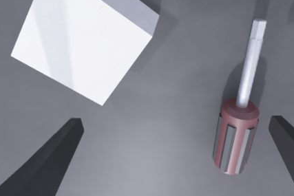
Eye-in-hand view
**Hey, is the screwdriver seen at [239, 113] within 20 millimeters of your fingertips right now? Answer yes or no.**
No.

